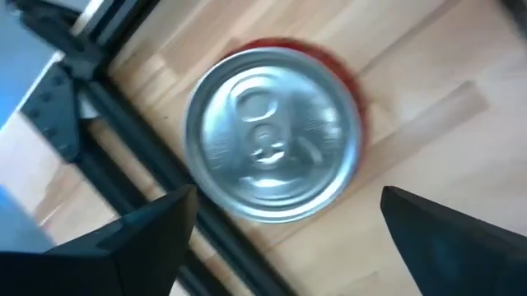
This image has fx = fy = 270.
The straight-line distance between the gripper tips and the can at 273,122 is 8.4 cm.
